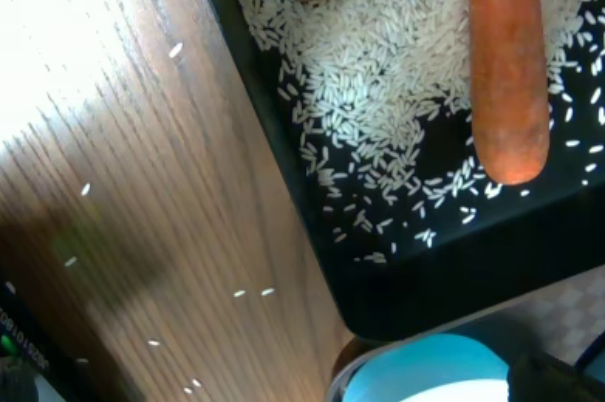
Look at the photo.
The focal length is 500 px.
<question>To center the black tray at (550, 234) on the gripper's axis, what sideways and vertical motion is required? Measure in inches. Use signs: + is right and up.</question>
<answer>+5.3, -1.9</answer>
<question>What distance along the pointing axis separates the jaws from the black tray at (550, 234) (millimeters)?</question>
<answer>140</answer>
